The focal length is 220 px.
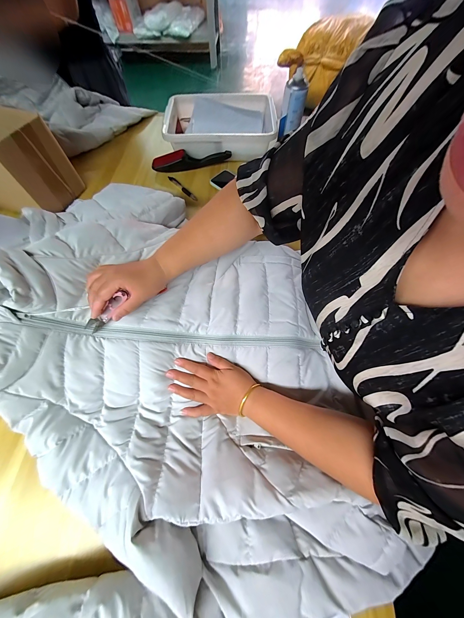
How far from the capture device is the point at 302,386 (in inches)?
15.17

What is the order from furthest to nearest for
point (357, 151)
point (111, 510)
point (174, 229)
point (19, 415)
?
point (174, 229) > point (19, 415) > point (111, 510) > point (357, 151)

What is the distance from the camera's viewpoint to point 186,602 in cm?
24.7

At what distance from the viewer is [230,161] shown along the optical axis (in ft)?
2.287

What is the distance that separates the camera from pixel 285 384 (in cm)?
38.4

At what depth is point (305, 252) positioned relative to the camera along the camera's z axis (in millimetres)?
316

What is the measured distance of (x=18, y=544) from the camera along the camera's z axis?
13.08 inches

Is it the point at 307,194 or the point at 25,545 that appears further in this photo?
the point at 25,545

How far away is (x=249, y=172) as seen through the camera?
1.009 feet

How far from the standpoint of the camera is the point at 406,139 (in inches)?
6.86

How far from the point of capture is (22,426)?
0.323m

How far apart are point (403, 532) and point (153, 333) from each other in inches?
15.26

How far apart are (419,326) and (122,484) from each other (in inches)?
15.63

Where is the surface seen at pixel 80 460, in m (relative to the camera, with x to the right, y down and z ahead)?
(-0.222, 0.222, 0.321)

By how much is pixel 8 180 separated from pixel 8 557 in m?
0.708

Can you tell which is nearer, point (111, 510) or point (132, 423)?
point (111, 510)

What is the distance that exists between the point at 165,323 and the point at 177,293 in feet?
0.193

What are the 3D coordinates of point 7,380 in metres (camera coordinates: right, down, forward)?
(-0.319, 0.102, 0.312)

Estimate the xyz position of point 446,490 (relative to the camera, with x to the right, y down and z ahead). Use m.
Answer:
(0.174, 0.147, 0.177)

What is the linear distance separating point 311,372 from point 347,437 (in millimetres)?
132

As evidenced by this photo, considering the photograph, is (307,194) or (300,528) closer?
(307,194)

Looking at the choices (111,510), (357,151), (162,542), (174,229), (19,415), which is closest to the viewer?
(357,151)

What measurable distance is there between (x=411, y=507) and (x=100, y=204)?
74.5 centimetres
